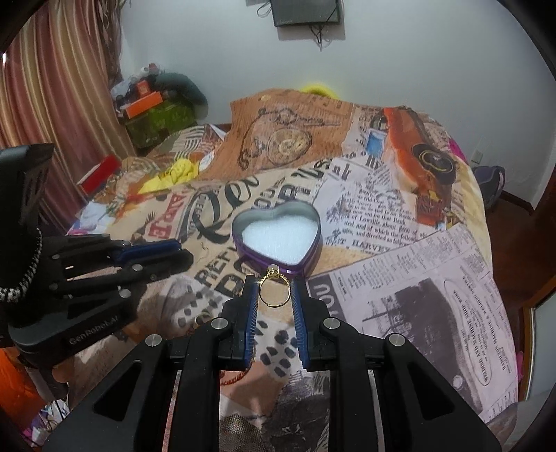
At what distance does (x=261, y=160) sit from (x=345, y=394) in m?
0.557

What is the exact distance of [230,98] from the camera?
1.385 m

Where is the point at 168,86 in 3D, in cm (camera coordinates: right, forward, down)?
(-74.1, 116.1, -103.4)

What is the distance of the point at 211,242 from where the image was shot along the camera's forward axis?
27.7cm

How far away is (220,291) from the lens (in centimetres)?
20.9

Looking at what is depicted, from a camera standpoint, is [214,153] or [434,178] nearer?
[434,178]

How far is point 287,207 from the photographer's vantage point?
0.265 m

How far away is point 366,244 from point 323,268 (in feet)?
0.204

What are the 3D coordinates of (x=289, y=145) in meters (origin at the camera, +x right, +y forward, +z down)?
(0.051, 0.549, -0.227)

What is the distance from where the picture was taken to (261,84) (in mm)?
1232

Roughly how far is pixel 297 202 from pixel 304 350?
21.1 cm

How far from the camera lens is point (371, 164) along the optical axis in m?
0.373

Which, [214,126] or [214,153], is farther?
[214,126]

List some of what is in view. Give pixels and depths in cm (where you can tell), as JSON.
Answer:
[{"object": "bedspread", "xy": [400, 243], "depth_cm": 22.9}, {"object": "gold ring", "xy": [274, 291]}, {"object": "curtain", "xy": [58, 90]}]

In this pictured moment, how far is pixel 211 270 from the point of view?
0.229 meters

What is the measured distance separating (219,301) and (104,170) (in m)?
1.200

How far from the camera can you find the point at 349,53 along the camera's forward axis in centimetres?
87.5
